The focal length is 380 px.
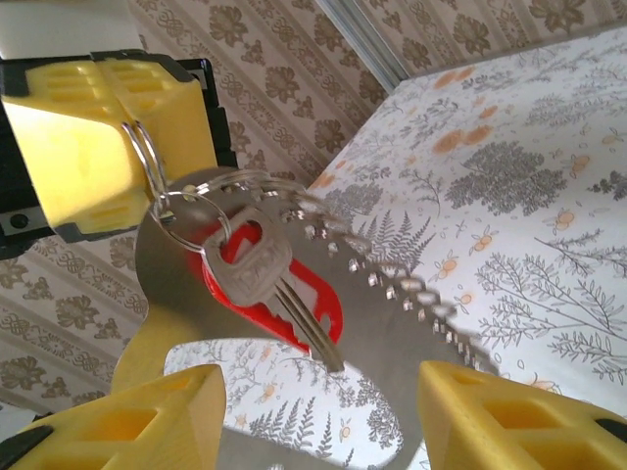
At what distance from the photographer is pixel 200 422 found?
0.08 metres

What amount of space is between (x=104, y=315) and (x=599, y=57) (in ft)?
2.68

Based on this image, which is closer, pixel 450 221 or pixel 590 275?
pixel 590 275

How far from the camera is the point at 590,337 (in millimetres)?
220

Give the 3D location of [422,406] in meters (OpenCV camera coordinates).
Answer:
(0.025, 0.041, 0.090)

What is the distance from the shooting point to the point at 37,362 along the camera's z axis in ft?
2.24

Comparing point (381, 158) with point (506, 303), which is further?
point (381, 158)

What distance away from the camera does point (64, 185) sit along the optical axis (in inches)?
3.81

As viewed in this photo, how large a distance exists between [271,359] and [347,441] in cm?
16.4

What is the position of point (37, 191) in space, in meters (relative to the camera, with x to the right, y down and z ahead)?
(-0.074, -0.011, 0.100)

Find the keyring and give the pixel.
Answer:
(147, 166)

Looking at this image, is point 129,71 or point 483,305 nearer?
point 129,71

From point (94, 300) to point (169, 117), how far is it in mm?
715

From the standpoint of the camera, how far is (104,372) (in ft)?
2.39

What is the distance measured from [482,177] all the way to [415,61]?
0.45 metres

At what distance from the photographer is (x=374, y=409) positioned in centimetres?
29.3

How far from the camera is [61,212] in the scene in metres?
0.10

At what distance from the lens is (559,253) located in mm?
268
